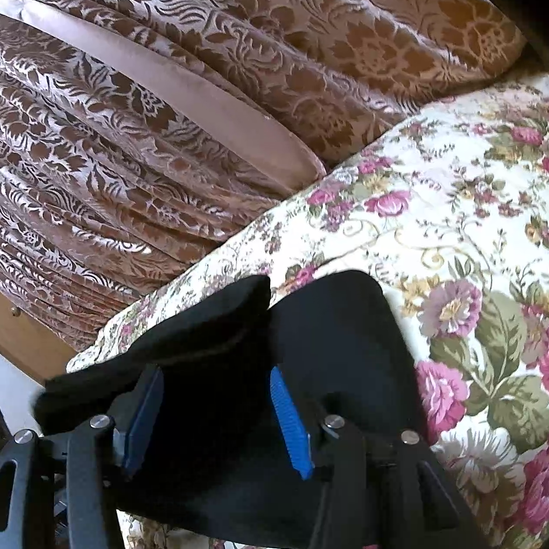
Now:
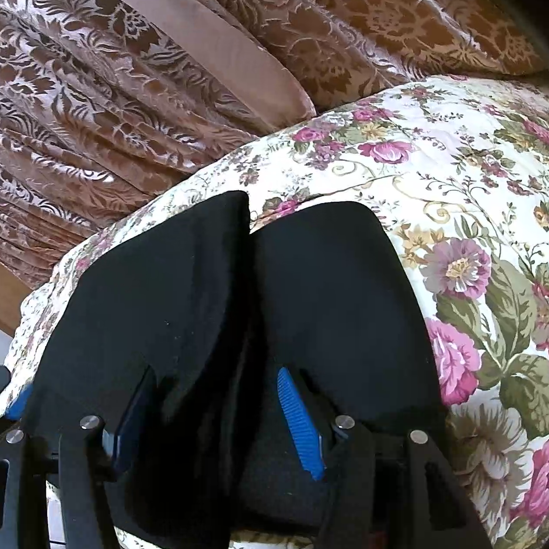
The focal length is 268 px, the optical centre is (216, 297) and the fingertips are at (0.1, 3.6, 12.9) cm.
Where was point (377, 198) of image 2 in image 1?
[381, 254]
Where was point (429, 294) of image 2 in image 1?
[423, 339]
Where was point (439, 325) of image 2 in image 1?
[431, 365]
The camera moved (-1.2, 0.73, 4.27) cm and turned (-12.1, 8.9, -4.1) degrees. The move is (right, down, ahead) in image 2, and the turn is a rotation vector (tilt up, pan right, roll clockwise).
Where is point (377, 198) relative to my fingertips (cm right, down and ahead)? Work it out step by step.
Same point in image 1: (381, 254)
Lens distortion: too large to triangulate
Depth ~ 20.0 cm
Right of the camera ~ 14.7 cm
Down from the camera ~ -9.0 cm
From the fingertips = (right, down, depth) - fingertips = (14.7, -9.0, 20.0) - (0.1, 3.6, 12.9) = (14.6, -12.6, 7.1) cm
Between the fingers? no
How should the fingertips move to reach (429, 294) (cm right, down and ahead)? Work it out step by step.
Same point in image 1: (423, 339)
Lens distortion: significant, but it mostly cancels in the depth
Corrected for the turn = (423, 339) rotated by (12.1, -8.9, 4.1) degrees = (360, 292)
Parallax in x = 360 - 429 = -69 px
Pixels from centre = 360 - 216 = 144 px
Depth = (focal length * move right - pixels from centre * move ahead) / parallax = (268 * (-1.2) - 144 * 4.27) / (-69) = (-321.6 - 614.88) / (-69) = -936.48 / (-69) = 13.6 cm
Right of the camera ~ 14.0 cm
Down from the camera ~ -0.2 cm
From the fingertips = (right, down, depth) - fingertips = (14.0, -0.2, 13.6) - (0.1, 3.6, 12.9) = (13.9, -3.8, 0.7) cm
Between the fingers? no
